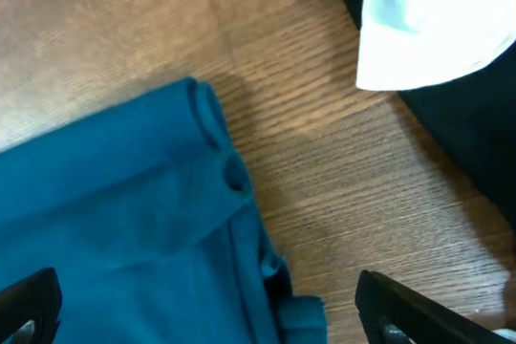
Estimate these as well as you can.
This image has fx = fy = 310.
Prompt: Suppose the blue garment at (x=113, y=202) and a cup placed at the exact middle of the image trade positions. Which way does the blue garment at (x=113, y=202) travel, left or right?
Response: Right.

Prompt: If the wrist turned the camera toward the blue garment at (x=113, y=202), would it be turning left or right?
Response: Left.

